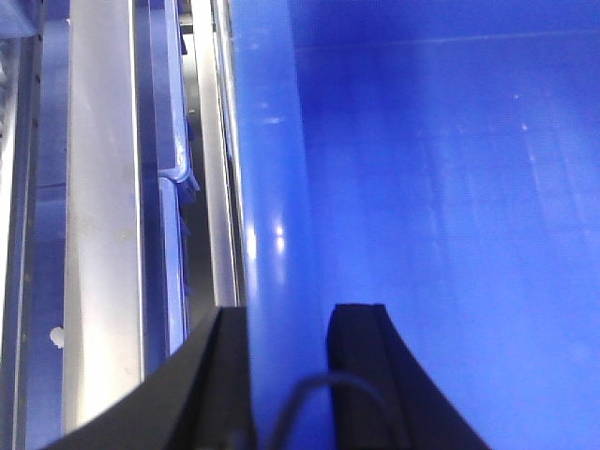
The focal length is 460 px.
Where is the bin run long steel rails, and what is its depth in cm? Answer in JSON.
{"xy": [104, 187], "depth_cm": 25.3}
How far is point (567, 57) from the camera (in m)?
0.303
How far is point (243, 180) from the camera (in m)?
0.090
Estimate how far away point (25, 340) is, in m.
0.267
